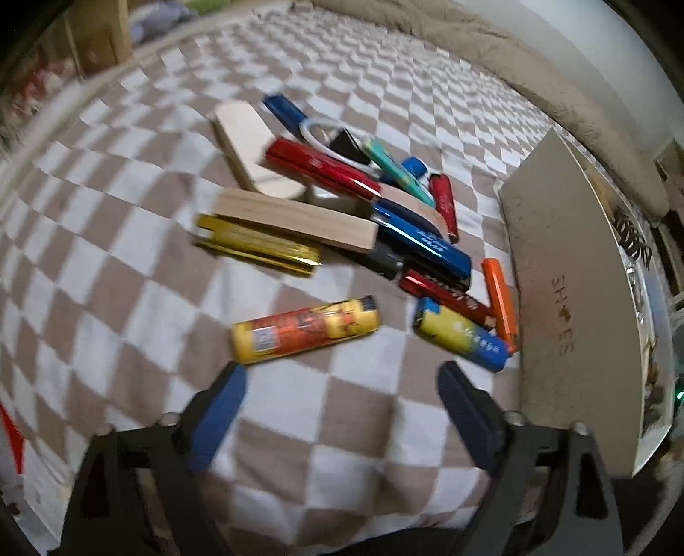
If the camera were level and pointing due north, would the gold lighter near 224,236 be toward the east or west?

west

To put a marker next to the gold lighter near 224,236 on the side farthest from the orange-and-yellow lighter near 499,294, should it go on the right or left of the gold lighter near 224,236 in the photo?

left

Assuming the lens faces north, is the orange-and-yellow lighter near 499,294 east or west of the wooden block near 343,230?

east

